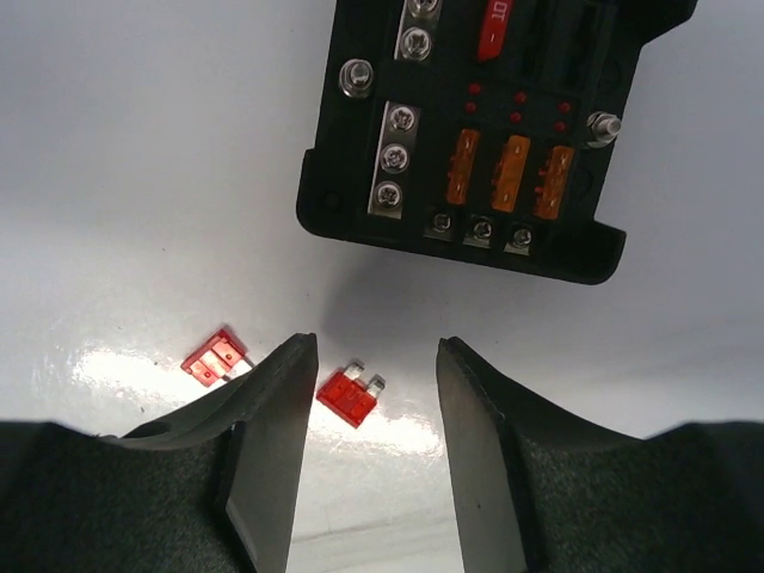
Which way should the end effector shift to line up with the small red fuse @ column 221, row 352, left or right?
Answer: left
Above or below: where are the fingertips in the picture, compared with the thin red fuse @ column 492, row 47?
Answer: below
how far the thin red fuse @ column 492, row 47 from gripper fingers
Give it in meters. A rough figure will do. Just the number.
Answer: 0.09
